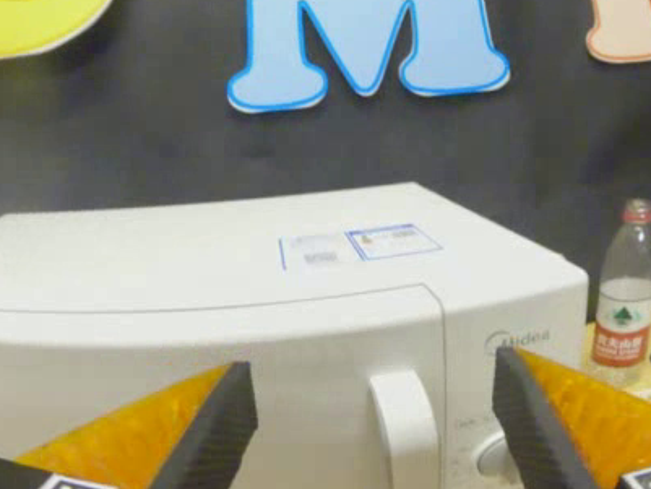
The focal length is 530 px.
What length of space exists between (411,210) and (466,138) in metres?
0.305

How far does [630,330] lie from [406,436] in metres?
0.369

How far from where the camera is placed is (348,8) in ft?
1.842

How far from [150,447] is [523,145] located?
25.18 inches

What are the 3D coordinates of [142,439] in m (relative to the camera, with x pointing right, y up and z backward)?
(-0.043, -0.056, -0.112)

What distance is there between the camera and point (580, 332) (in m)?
0.235

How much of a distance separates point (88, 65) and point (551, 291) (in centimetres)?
54.9

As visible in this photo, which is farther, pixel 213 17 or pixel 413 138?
pixel 413 138

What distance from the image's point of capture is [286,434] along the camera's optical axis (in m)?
0.230

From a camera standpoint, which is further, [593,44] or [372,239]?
[593,44]

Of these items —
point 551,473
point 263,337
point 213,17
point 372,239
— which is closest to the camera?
point 551,473

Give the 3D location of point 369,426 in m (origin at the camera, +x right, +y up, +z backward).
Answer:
(0.019, -0.100, -0.235)

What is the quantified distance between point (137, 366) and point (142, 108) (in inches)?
17.24

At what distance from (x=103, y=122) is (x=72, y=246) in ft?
0.897

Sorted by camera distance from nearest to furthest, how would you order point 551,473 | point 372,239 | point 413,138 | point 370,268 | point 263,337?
point 551,473 < point 263,337 < point 370,268 < point 372,239 < point 413,138

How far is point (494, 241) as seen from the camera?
285 mm

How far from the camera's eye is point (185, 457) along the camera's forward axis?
10.6 cm

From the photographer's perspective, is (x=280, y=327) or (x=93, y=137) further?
(x=93, y=137)

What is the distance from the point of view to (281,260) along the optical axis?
0.955ft

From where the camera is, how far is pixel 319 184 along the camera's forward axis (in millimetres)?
618

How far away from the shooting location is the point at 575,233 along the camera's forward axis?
0.665 metres

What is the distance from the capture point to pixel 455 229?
0.315m

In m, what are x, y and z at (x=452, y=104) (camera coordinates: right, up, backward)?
(0.160, 0.196, -0.615)
